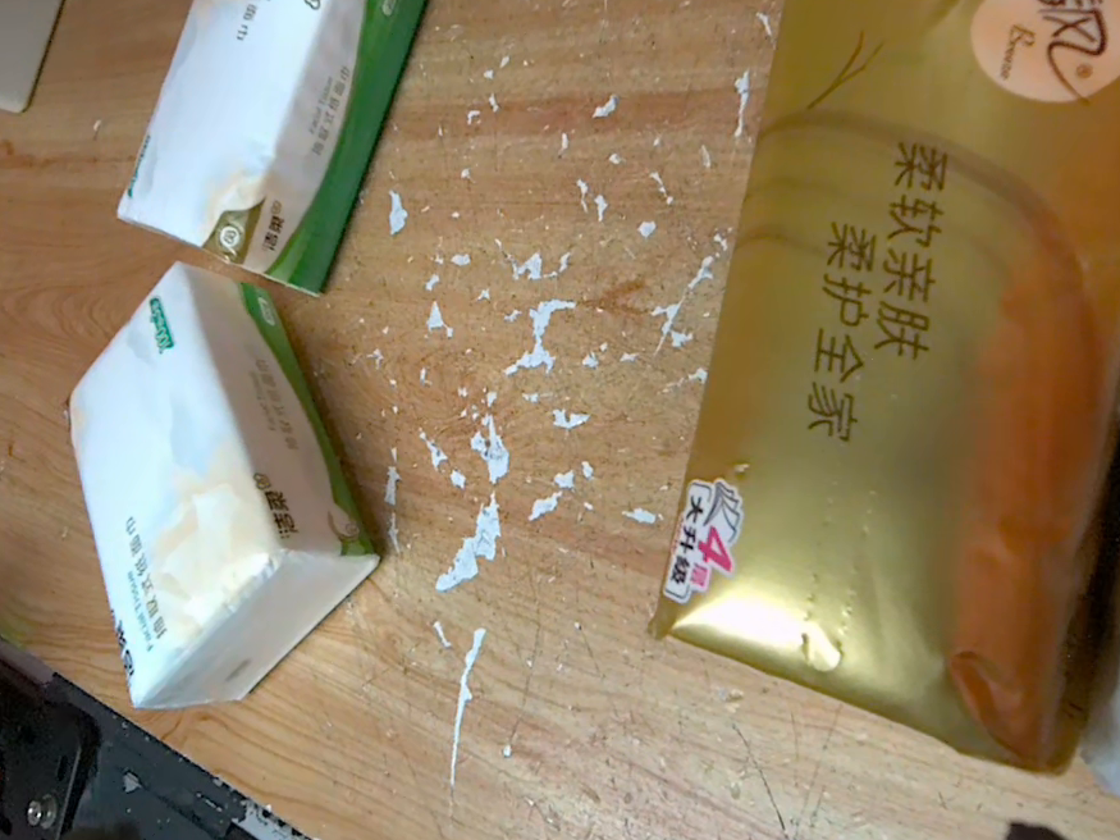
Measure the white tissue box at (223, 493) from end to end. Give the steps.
Physical size ≈ 15.3 cm
Opposite edges: (172, 269), (264, 673)
Apparent size = √((264 − 172)² + (673 − 269)²) = 414 px
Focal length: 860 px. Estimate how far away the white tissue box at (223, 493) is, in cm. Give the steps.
Distance = focal length × physical size / apparent size = 860 × 15.3 / 414 = 31.8 cm
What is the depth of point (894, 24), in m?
0.185
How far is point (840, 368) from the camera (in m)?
0.174
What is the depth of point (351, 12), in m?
0.345
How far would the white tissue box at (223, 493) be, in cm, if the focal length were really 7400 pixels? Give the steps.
Distance = focal length × physical size / apparent size = 7400 × 15.3 / 414 = 273.5 cm
